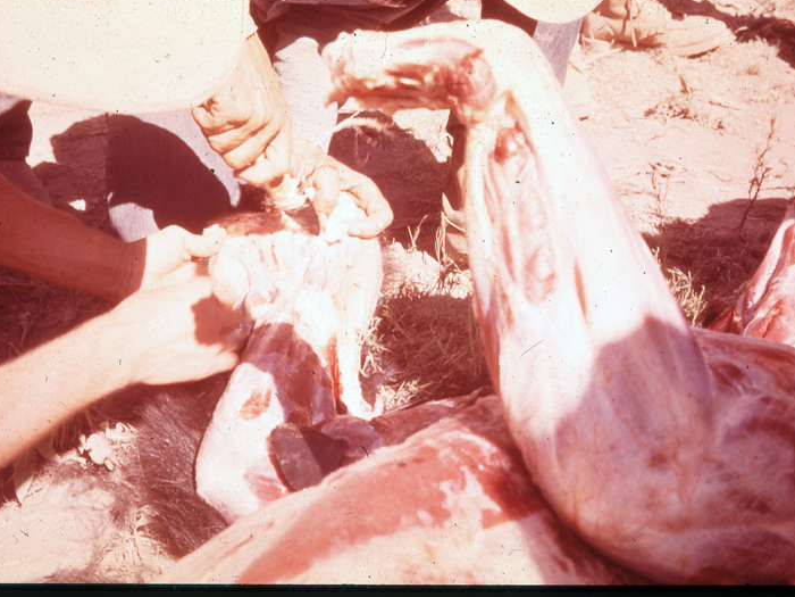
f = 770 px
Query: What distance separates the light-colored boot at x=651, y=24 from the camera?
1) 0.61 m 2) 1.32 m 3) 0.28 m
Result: 2
